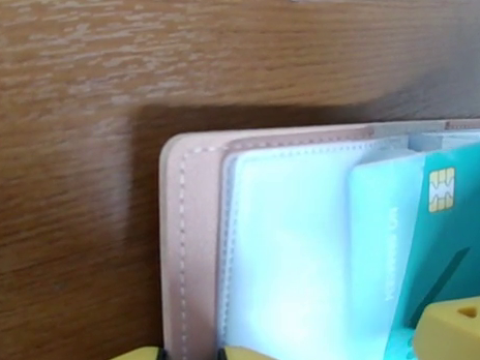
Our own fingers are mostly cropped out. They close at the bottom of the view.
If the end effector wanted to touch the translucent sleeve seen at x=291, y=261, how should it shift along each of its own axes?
Right: 1.9 cm, up: 1.8 cm, forward: 1.3 cm.
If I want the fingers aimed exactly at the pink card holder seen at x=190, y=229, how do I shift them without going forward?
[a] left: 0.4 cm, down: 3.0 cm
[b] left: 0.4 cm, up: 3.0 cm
[b]
